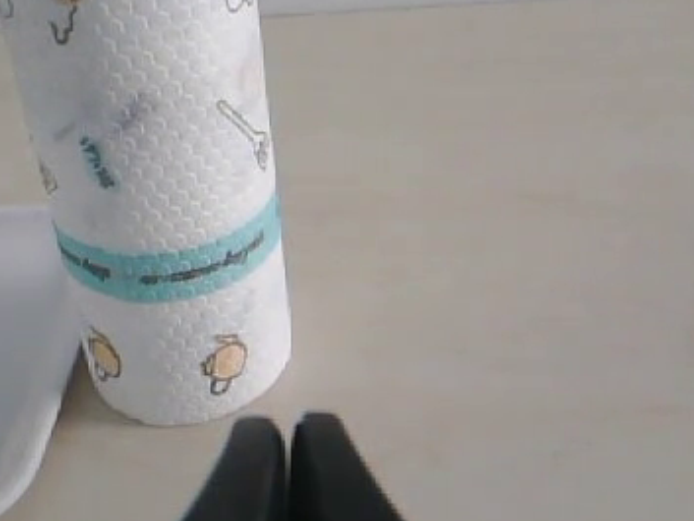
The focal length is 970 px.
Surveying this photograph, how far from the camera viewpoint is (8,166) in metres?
0.528

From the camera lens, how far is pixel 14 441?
1.167 feet

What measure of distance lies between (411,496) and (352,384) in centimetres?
5.8

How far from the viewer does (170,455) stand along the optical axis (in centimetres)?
35.2

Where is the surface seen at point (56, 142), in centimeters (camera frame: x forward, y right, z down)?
(30.0, -9.2, -3.7)

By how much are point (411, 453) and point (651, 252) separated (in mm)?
154

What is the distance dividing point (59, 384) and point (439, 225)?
0.612ft

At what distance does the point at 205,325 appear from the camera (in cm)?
33.8

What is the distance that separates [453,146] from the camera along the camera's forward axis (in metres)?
0.513

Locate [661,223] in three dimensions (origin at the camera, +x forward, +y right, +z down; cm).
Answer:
(44.5, 14.1, -1.7)

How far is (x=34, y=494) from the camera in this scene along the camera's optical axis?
13.44 inches

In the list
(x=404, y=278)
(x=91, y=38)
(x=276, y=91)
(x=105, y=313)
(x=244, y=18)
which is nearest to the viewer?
(x=91, y=38)

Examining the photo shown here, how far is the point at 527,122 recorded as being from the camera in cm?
52.8

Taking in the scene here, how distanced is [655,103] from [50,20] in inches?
14.35

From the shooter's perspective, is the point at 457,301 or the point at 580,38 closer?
the point at 457,301

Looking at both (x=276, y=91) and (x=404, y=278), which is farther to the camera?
(x=276, y=91)

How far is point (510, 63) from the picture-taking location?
0.586m

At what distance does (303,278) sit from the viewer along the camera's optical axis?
430mm

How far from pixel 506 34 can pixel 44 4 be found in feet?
1.334

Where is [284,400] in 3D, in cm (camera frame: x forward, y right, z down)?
(37.1, -2.4, 5.3)

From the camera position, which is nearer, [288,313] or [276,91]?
[288,313]

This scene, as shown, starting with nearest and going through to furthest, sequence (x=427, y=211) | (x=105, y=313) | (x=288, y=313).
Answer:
(x=105, y=313) < (x=288, y=313) < (x=427, y=211)

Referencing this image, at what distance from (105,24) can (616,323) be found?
0.232m
